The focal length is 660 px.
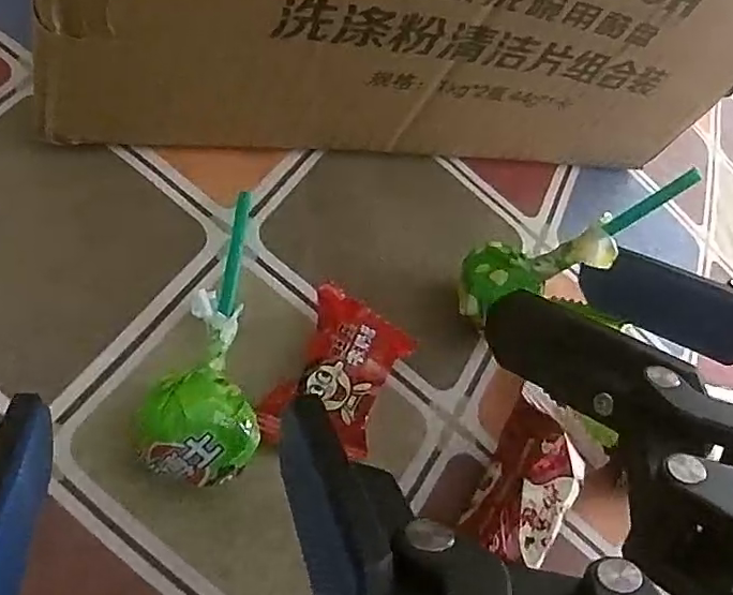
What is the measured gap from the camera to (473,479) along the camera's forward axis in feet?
0.555

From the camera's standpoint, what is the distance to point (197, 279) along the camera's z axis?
161 millimetres

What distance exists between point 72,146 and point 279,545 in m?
0.116

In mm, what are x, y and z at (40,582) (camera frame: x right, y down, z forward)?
(-63, 62, 116)

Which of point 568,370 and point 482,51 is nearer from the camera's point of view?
point 568,370

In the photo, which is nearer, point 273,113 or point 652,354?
point 652,354

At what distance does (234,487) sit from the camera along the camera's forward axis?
14.3cm

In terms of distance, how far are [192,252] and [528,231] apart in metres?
0.113

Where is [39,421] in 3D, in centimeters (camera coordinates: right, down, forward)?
(-5.3, 2.2, 9.8)

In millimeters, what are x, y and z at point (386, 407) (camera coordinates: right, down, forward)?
(6, 28, 167)

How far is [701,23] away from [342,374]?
147mm

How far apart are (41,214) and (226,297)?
0.173ft

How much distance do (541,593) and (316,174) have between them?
138 mm

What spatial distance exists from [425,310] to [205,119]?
80mm

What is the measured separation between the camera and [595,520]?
0.592ft

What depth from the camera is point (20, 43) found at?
0.555 feet

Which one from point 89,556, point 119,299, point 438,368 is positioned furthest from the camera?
point 438,368

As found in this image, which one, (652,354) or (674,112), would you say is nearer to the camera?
(652,354)

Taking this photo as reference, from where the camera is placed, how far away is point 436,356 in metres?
0.180

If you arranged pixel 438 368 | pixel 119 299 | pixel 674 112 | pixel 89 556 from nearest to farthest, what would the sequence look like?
pixel 89 556, pixel 119 299, pixel 438 368, pixel 674 112

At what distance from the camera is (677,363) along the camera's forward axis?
124 millimetres

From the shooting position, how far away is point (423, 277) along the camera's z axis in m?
0.190

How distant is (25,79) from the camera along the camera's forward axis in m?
0.164
